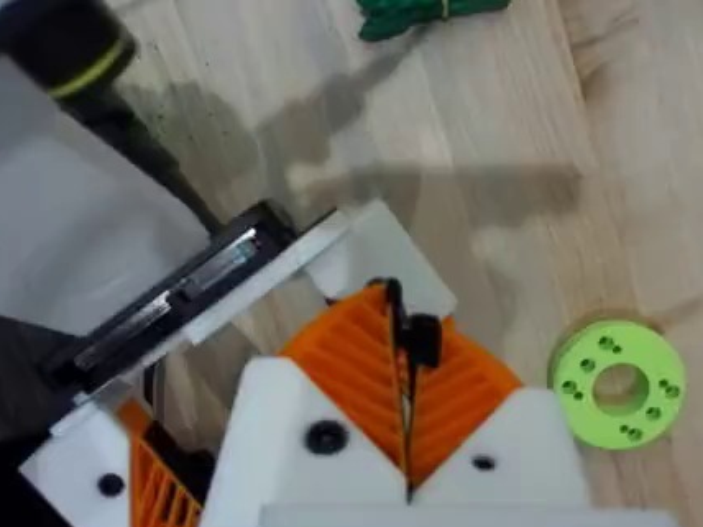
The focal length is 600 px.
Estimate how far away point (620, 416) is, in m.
0.40
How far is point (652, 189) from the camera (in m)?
0.40
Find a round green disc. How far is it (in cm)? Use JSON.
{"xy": [616, 426], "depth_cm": 40.4}
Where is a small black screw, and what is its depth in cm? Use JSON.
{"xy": [326, 435], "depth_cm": 14.3}
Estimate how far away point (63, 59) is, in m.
0.12
